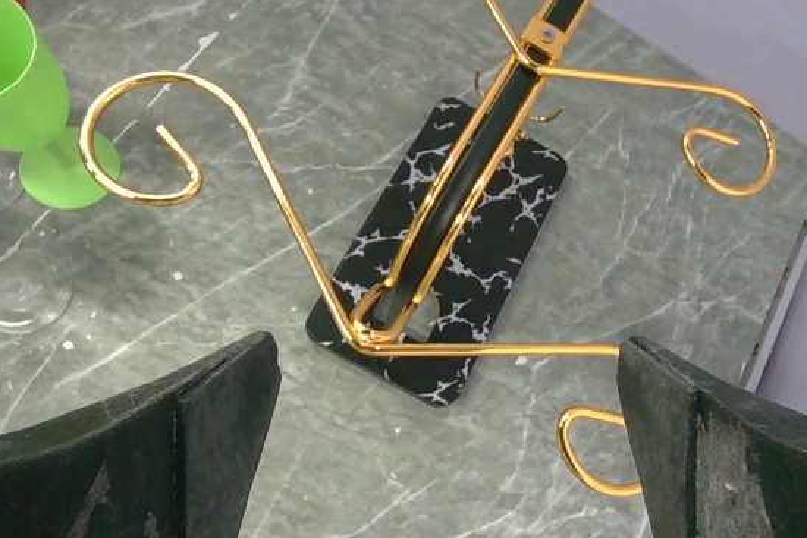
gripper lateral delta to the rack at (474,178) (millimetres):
right by 5
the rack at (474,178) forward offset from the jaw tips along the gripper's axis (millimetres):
103
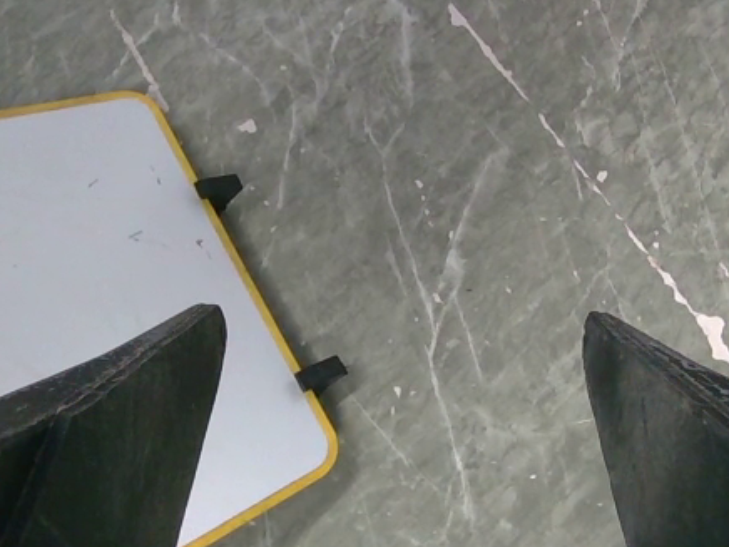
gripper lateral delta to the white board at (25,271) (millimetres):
left by 224
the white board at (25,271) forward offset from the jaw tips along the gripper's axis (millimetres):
144
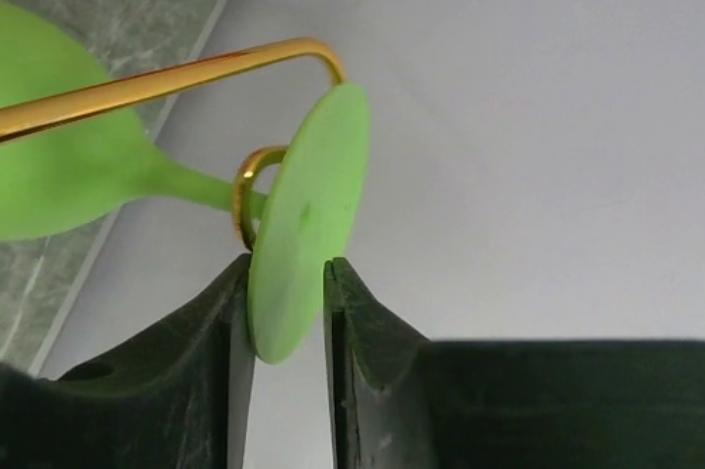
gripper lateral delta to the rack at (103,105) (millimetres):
left by 27
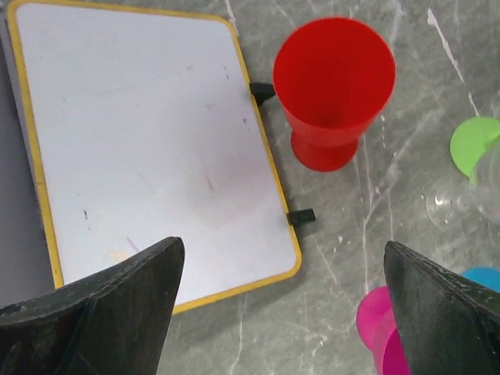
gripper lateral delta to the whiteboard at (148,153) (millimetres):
left by 127
